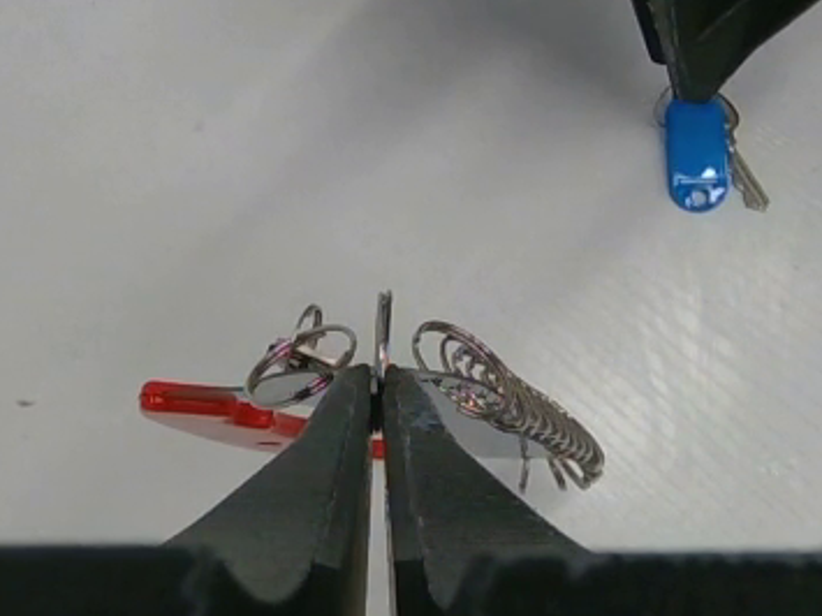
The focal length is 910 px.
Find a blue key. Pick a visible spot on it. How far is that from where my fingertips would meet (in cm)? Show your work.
Where the fingertips would meet: pixel (376, 385), depth ≈ 14.9 cm
Blue key: pixel (698, 140), depth ≈ 34.5 cm
Forward = object depth − fingertip depth = 34.5 − 14.9 = 19.6 cm
Right of the fingertips ≈ 12.0 cm
Down from the fingertips ≈ -7.1 cm
Distance = √(forward² + right² + down²) = √(19.6² + 12.0² + (-7.1)²) = 24.1 cm
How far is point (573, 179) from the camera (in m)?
0.356
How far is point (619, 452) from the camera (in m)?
0.327
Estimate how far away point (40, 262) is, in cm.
38.0
